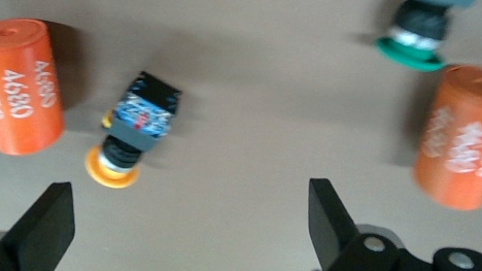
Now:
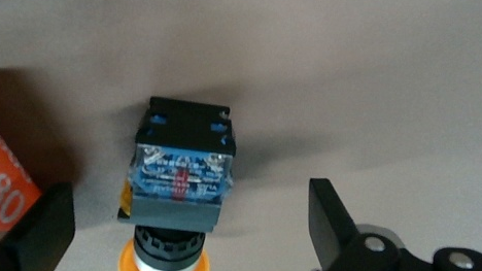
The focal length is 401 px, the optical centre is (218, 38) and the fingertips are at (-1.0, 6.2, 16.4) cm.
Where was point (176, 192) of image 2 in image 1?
[137, 124]
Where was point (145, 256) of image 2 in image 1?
[107, 152]
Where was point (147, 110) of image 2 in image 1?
[138, 77]
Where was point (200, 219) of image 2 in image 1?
[144, 143]
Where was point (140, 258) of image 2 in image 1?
[103, 153]
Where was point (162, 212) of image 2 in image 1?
[125, 132]
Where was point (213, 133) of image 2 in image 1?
[167, 101]
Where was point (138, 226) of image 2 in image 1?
[109, 135]
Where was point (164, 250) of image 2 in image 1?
[118, 153]
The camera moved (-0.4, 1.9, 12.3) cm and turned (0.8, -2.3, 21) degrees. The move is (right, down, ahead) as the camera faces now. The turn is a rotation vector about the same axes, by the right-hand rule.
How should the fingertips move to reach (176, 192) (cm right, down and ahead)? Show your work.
In image 1: (137, 124)
Lens distortion: small
With the camera's turn undone = (137, 124) rotated by (-0.8, 2.3, -21) degrees = (190, 150)
Shift in y = 150 - 192 = -42 px
Pixels from centre = 150 - 38 = 112 px
Depth = (focal length * move down - pixels from centre * move ahead) / shift = (401 * 1.9 - 112 * 12.3) / (-42) = (761.9 - 1377.6) / (-42) = -615.7 / (-42) = 14.7 cm
Right of the camera = (x - centre x) * depth / focal length = (176 - 218) * 14.7 / 401 = -1.5 cm
Down from the camera = (y - centre y) * depth / focal length = (192 - 38) * 14.7 / 401 = 5.6 cm
Offset = (right, down, depth) - fingertips = (-1.5, 5.6, 14.7) - (-1.0, 6.2, 16.4) = (-0.5, -0.6, -1.7) cm
Between the fingers? yes
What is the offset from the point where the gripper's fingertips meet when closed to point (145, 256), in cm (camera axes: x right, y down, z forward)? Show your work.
In image 1: (107, 152)
Lens distortion: small
With the camera's turn undone = (107, 152) rotated by (-0.8, 2.3, -21) degrees = (172, 186)
Shift in y = 186 - 256 = -70 px
Pixels from centre = 186 - 38 = 148 px
Depth = (focal length * move down - pixels from centre * move ahead) / shift = (401 * 1.9 - 148 * 12.3) / (-70) = (761.9 - 1820.4) / (-70) = -1058.5 / (-70) = 15.1 cm
Right of the camera = (x - centre x) * depth / focal length = (145 - 218) * 15.1 / 401 = -2.7 cm
Down from the camera = (y - centre y) * depth / focal length = (256 - 38) * 15.1 / 401 = 8.2 cm
Offset = (right, down, depth) - fingertips = (-2.7, 8.2, 15.1) - (-1.0, 6.2, 16.4) = (-1.7, 2.0, -1.3) cm
Between the fingers? no
